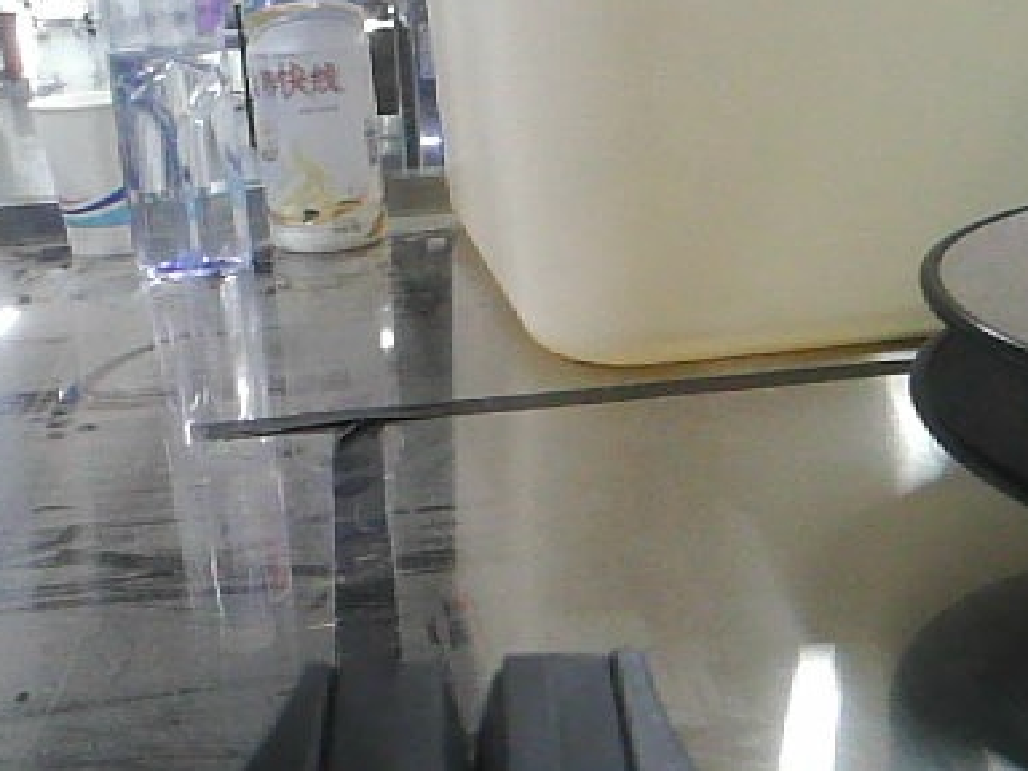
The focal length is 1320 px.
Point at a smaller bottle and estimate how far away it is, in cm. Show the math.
Location: (311, 95)
Edges: (247, 70), (367, 55)
Span in pixels = √((367 − 247)² + (70 − 55)²) = 121 px
Physical span ≈ 6.2 cm
Distance from the camera = focal length × physical span / span in pixels = 1320 × 6.2 / 121 = 67.6 cm
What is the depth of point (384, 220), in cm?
73.2
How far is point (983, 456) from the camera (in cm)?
28.9
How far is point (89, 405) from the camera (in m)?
0.51
